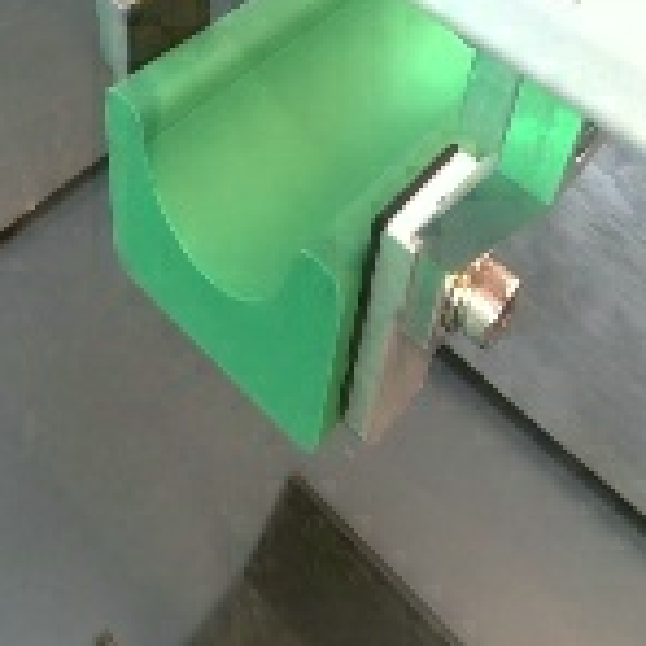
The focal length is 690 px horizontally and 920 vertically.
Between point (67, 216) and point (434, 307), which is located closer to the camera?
point (434, 307)

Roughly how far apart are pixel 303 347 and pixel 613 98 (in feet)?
0.20

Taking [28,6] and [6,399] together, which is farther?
[28,6]

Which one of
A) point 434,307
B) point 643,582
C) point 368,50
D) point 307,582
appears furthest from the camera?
point 643,582

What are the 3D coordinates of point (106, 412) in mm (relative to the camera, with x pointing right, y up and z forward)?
(-106, -33, 324)

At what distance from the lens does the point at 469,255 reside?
0.348 ft

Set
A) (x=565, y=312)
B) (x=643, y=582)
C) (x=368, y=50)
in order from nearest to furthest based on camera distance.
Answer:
(x=368, y=50) → (x=643, y=582) → (x=565, y=312)

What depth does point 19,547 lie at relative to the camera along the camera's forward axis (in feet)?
0.91

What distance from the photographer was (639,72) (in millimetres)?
74

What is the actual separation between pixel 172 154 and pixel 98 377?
21.5 cm

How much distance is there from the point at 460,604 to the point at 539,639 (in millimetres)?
34

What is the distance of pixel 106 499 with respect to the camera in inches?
11.77

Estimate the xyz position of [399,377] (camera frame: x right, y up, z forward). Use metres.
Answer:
(0.013, -0.008, 0.126)

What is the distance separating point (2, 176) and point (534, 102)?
33.8 cm

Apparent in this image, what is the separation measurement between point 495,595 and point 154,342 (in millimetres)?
189

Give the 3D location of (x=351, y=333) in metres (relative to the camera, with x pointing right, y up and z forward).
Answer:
(0.005, -0.002, 0.121)

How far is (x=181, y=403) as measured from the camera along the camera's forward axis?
1.099 feet

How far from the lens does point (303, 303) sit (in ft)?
0.40

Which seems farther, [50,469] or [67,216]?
[67,216]

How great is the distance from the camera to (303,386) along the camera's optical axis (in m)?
0.12

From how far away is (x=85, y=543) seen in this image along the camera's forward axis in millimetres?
285

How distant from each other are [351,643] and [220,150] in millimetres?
174

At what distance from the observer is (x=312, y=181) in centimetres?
15.9
